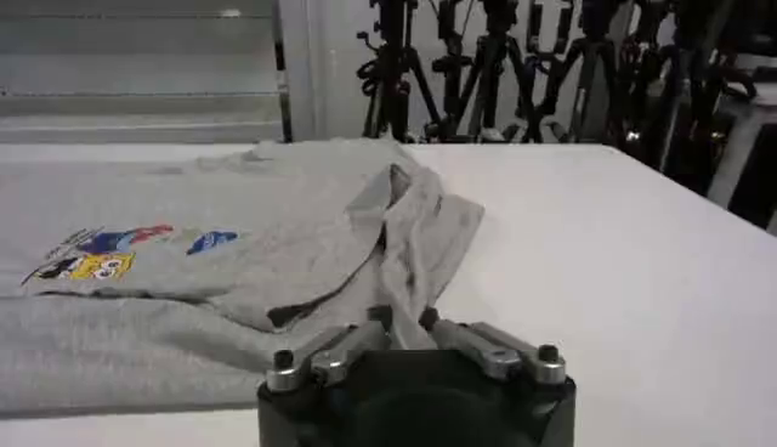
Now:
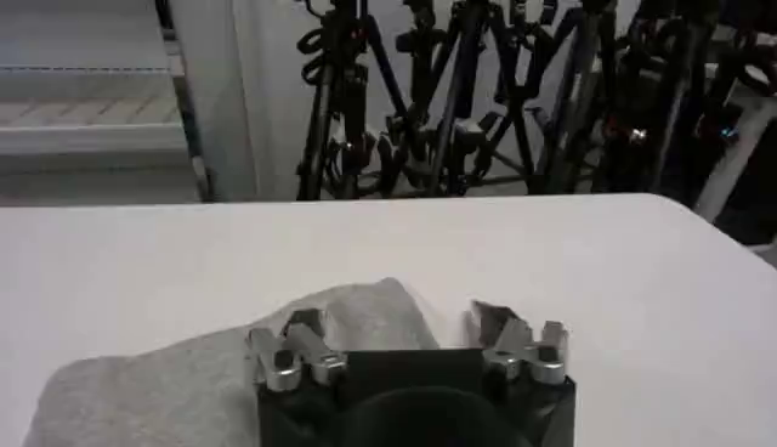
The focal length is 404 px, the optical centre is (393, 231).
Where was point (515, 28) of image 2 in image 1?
[531, 56]
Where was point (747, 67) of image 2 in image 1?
[726, 80]
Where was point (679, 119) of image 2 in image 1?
[677, 126]
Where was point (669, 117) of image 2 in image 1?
[667, 124]
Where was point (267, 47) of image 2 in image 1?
[331, 74]
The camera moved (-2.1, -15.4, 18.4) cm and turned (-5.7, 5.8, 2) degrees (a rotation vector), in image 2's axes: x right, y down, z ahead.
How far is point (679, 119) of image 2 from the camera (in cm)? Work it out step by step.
Match in image 1: (677, 126)
Lens distortion: small
Corrected for the turn = (677, 126) rotated by (5.7, -5.8, -2) degrees = (623, 81)
Parallax in x = 623 − 679 = -56 px
Pixels from centre = 623 − 393 = 230 px
Depth = (focal length × move right − pixels from centre × move ahead) ÷ parallax = (404 × (-2.1) − 230 × 18.4) ÷ (-56) = (-848.4 − 4232) ÷ (-56) = -5080.4 ÷ (-56) = 90.7 cm
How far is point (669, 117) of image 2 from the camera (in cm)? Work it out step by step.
Match in image 1: (667, 124)
Lens distortion: small
Corrected for the turn = (667, 124) rotated by (5.7, -5.8, -2) degrees = (614, 79)
Parallax in x = 614 − 669 = -55 px
Pixels from centre = 614 − 393 = 221 px
Depth = (focal length × move right − pixels from centre × move ahead) ÷ parallax = (404 × (-2.1) − 221 × 18.4) ÷ (-55) = (-848.4 − 4066.4) ÷ (-55) = -4914.8 ÷ (-55) = 89.4 cm
